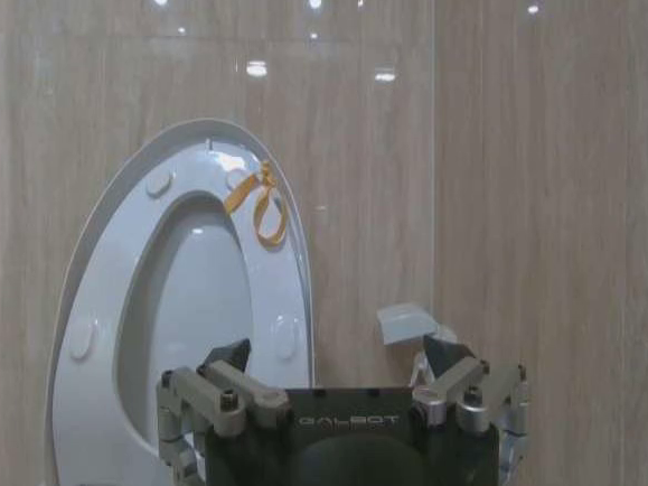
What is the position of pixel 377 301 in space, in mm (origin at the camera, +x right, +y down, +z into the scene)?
(125, 101, 838)

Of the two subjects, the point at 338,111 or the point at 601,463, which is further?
the point at 338,111

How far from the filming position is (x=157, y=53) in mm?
863

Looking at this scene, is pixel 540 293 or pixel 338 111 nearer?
pixel 540 293

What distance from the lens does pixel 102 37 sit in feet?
2.816

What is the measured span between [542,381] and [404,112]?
57.1 cm

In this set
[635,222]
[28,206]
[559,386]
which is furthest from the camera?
[28,206]

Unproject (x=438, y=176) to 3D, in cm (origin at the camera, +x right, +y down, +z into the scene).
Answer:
(26.9, -11.8, 84.5)

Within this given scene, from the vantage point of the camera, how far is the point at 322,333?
836mm

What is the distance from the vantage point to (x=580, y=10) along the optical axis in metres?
0.378

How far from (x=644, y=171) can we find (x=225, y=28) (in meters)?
0.842

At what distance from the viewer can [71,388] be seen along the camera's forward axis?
515 mm

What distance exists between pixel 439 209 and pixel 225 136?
0.490 metres

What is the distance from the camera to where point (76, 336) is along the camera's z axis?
0.526m

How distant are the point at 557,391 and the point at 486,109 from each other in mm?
356

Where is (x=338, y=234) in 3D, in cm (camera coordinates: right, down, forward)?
(3.5, -1.6, 85.1)

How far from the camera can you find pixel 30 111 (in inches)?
33.38

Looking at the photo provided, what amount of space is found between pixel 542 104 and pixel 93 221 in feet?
2.195

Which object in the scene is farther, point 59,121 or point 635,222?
point 59,121

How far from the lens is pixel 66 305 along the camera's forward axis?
0.546 metres

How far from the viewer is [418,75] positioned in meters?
0.873

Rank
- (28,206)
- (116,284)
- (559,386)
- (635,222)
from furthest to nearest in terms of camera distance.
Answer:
(28,206) > (116,284) > (559,386) > (635,222)

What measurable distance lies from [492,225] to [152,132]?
758 mm
